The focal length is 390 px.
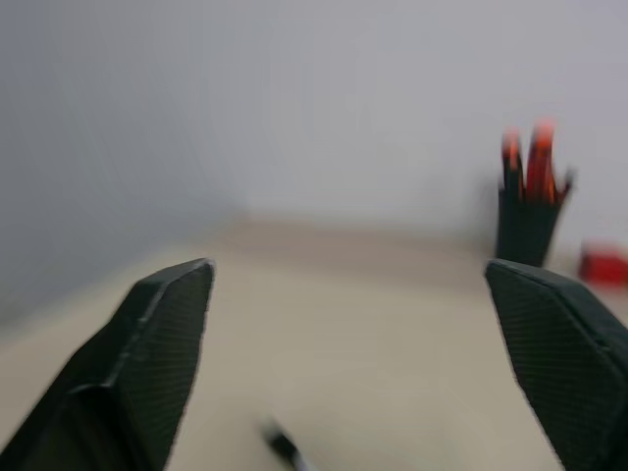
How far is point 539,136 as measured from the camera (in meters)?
0.441

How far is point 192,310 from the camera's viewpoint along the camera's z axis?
0.281 ft

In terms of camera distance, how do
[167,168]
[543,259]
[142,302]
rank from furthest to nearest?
[167,168]
[543,259]
[142,302]

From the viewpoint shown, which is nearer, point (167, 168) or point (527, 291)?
point (527, 291)

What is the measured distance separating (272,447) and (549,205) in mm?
394

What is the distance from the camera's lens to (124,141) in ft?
2.630

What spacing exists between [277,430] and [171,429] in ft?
0.716

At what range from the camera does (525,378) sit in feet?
0.270

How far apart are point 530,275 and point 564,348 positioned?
17 mm

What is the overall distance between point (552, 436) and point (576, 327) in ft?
0.078

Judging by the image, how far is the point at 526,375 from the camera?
0.270 feet

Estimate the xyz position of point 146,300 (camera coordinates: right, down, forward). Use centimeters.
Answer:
(-3.0, 1.1, 6.9)

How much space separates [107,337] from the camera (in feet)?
0.203

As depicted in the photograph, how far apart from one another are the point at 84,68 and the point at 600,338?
94.8 cm

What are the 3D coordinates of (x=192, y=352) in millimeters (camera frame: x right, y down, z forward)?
(-26, 26, 84)

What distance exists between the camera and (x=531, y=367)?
8.0 cm

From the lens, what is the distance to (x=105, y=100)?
2.576 feet

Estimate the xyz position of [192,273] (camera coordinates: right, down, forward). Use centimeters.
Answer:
(-2.7, 0.8, 8.7)

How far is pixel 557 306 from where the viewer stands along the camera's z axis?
0.229ft

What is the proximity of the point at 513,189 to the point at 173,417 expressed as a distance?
477 mm

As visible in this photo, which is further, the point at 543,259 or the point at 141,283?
the point at 543,259

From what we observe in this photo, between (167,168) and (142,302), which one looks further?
(167,168)

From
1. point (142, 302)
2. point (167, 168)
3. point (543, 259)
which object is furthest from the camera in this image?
point (167, 168)
